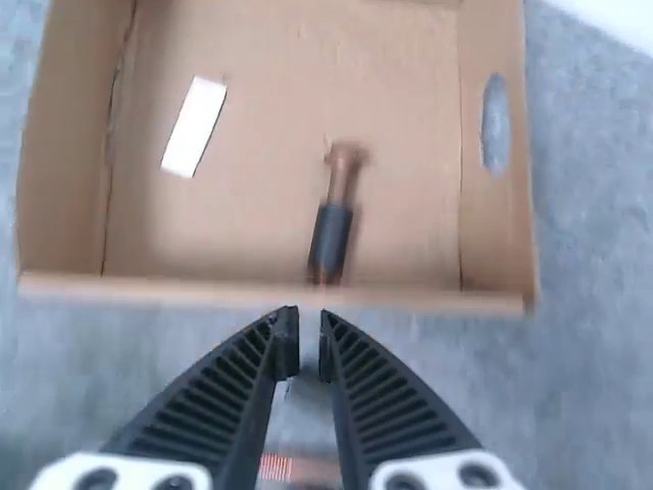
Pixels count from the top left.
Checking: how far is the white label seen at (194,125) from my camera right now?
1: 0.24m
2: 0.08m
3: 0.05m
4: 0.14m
1
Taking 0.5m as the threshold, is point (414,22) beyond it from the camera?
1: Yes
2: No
2
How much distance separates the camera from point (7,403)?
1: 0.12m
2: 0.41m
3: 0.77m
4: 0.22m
4
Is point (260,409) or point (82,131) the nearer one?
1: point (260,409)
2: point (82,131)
1
